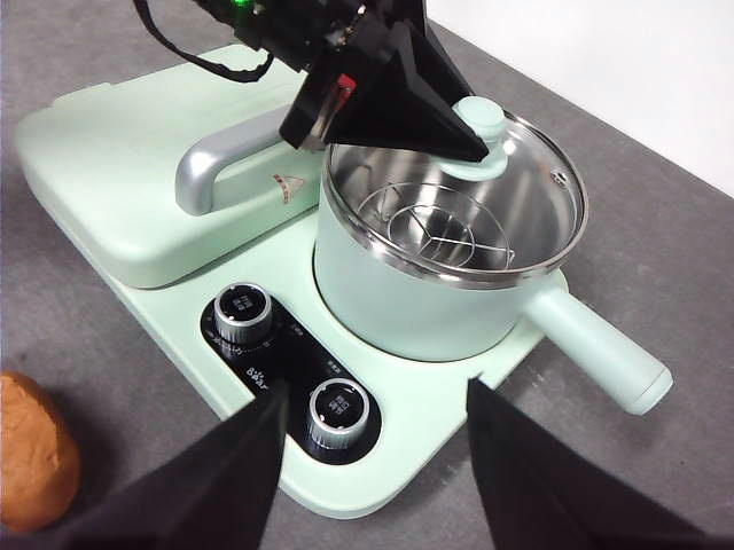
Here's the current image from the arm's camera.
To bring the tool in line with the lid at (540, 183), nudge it right.
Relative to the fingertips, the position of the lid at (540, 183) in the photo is higher.
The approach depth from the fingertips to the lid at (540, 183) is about 8.8 inches.
